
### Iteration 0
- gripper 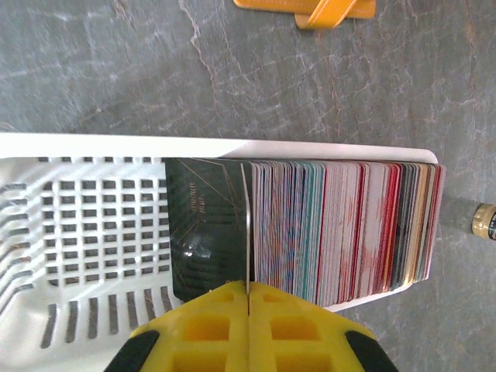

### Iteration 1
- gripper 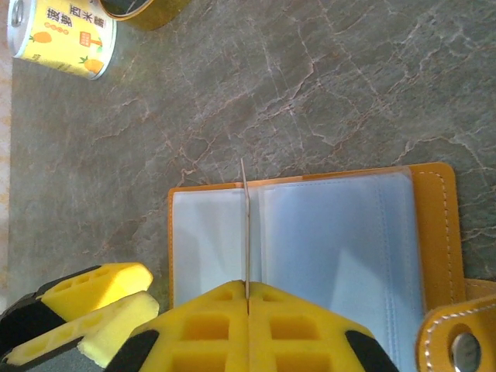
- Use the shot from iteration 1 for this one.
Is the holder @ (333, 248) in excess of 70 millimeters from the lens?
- Yep.
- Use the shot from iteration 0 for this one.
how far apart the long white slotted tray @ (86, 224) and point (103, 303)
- 46 millimeters.
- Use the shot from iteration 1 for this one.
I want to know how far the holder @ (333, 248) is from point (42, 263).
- 390 millimeters.
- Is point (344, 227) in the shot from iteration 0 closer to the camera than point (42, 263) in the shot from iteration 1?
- Yep.
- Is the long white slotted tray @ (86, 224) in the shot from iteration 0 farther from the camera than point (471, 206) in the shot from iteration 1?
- Yep.
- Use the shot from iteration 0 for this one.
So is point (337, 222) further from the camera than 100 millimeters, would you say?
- Yep.
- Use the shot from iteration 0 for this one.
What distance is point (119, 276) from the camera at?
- 170 millimeters.
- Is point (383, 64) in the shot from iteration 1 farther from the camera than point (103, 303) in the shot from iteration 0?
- Nope.
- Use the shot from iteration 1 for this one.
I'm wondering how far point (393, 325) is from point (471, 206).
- 50 millimeters.
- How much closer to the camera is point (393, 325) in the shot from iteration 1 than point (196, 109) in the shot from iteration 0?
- 66 millimeters.
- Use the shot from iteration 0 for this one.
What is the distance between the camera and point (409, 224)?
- 197 millimeters.
